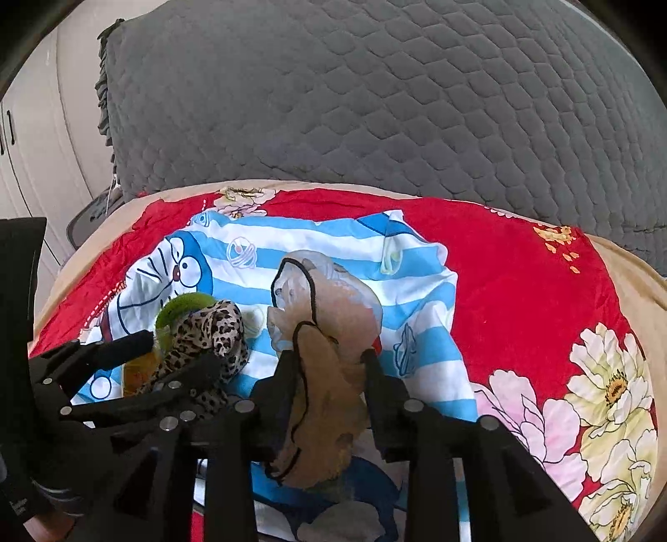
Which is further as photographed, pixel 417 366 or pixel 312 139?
pixel 312 139

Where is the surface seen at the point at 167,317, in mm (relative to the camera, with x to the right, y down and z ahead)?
(-166, 26, 219)

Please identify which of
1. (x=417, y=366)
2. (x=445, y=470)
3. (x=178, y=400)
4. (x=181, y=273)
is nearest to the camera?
(x=445, y=470)

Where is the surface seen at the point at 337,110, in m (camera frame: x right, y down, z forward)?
(0.009, -0.300, 0.349)

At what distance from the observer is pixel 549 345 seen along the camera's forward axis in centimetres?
16.5

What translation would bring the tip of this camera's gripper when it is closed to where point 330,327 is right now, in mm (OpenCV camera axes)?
(-2, -18, 2)

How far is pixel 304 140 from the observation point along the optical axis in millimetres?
392

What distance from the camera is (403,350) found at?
0.184 m

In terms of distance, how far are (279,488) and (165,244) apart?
27.3 centimetres

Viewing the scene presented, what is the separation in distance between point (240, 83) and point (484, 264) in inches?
19.20

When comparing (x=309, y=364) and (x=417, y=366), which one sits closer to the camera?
(x=309, y=364)

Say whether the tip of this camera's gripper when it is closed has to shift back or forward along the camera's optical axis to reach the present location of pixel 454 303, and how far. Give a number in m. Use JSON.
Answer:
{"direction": "forward", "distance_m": 0.033}

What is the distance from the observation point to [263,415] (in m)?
0.078

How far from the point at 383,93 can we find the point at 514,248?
1.003ft

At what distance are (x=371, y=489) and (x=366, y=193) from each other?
36.3 cm

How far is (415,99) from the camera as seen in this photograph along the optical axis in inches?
12.17

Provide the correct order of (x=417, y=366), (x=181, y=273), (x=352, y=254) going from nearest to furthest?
(x=417, y=366)
(x=352, y=254)
(x=181, y=273)

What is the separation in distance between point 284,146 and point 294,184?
76mm

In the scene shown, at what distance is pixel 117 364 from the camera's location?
0.130m

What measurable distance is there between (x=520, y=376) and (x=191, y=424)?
0.727ft

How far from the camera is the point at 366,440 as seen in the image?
0.486 feet

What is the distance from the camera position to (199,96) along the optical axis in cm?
34.5

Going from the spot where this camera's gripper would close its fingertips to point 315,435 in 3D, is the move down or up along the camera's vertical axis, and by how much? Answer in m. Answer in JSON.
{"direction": "down", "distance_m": 0.035}

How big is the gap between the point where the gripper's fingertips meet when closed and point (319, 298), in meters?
0.034

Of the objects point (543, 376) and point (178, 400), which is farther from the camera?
point (543, 376)

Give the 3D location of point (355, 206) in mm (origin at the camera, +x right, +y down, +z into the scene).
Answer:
(32, -116, 337)

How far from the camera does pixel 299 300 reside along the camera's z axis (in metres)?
0.135
